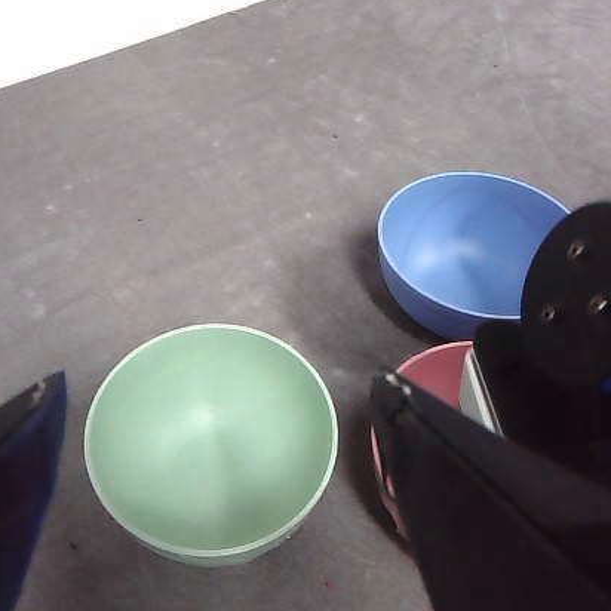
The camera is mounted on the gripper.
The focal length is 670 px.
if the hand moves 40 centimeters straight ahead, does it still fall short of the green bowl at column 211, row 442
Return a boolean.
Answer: False
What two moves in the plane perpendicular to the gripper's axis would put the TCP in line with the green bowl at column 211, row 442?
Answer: 0.6 centimeters left, then 20.6 centimeters down
